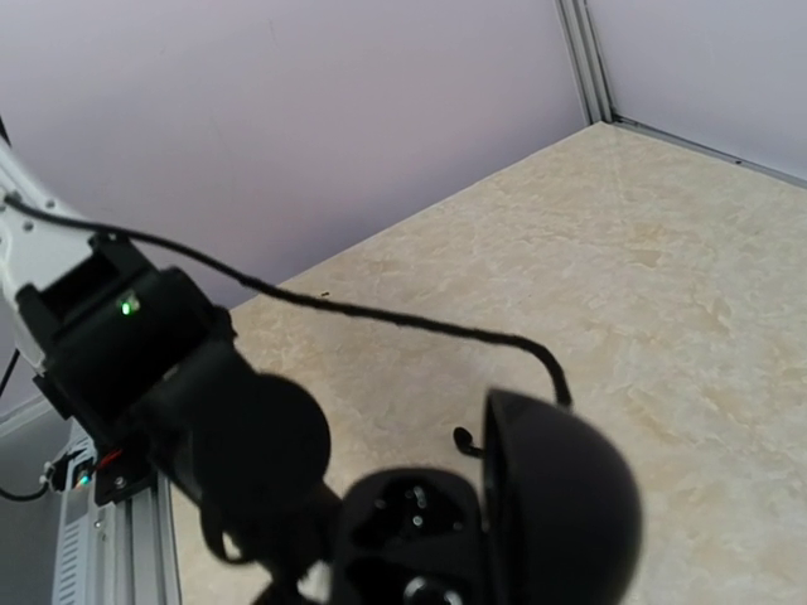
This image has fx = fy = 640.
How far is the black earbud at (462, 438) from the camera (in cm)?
51.6
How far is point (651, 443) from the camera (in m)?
0.432
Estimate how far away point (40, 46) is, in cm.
66.6
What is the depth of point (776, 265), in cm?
52.7
